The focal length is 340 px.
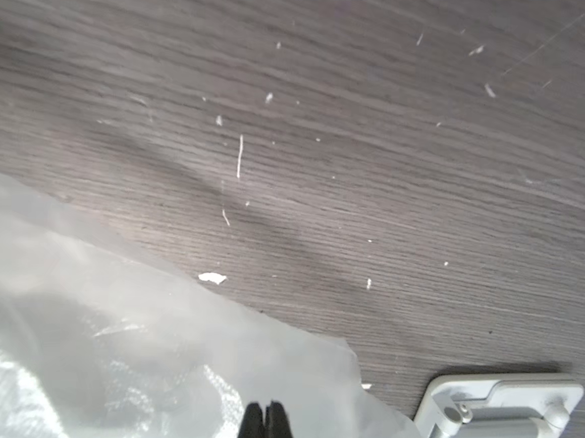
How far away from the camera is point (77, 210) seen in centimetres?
13.1

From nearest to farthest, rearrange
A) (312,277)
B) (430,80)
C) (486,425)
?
(430,80) → (312,277) → (486,425)

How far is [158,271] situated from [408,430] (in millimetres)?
189

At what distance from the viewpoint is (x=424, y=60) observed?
140mm

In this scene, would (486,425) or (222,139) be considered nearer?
(222,139)

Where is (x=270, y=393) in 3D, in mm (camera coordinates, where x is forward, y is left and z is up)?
(185, 13, -90)

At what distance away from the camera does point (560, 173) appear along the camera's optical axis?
17.4cm

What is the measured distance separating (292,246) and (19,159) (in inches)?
4.47

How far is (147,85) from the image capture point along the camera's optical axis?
12.0 centimetres

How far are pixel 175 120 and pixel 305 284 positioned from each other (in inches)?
3.65

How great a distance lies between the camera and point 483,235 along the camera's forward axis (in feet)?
0.588

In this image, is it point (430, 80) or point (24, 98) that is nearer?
point (24, 98)

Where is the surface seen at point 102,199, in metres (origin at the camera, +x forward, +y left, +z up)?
(0.132, 0.077, 0.007)

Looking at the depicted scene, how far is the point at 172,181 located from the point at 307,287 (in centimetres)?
8.1

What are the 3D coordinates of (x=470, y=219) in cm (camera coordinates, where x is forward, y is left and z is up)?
(17.4, -8.6, -0.1)

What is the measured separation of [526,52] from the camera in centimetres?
14.7

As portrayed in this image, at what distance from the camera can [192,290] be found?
15.6cm

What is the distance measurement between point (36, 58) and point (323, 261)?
0.136 metres

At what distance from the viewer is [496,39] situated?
0.468ft

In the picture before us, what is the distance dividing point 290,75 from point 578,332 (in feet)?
0.764

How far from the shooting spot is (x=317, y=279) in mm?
169

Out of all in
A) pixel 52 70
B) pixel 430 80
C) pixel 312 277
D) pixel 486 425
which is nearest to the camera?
pixel 52 70

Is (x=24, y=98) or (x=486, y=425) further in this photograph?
(x=486, y=425)
